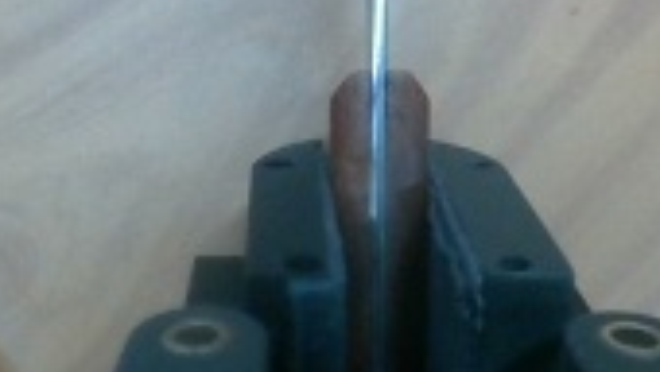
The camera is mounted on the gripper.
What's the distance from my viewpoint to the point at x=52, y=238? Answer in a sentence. Seen from the camera, the point at x=52, y=238 lies at a depth of 10.3 cm.
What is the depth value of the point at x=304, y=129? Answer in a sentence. The point at x=304, y=129 appears at a camera distance of 10.9 cm.
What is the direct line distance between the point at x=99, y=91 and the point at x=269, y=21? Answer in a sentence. Between the point at x=99, y=91 and the point at x=269, y=21, the distance is 2.3 cm.
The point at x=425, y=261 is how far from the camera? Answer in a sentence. The picture puts the point at x=425, y=261 at a depth of 9.2 cm.
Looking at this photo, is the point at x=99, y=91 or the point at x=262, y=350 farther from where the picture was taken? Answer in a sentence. Of the pair the point at x=99, y=91 and the point at x=262, y=350, the one farther out is the point at x=99, y=91.
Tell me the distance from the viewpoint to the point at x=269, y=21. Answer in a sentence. Relative to the camera, the point at x=269, y=21 sits at a depth of 10.9 cm.
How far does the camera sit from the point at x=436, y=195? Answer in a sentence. In this image, the depth of the point at x=436, y=195 is roughly 9.1 cm.
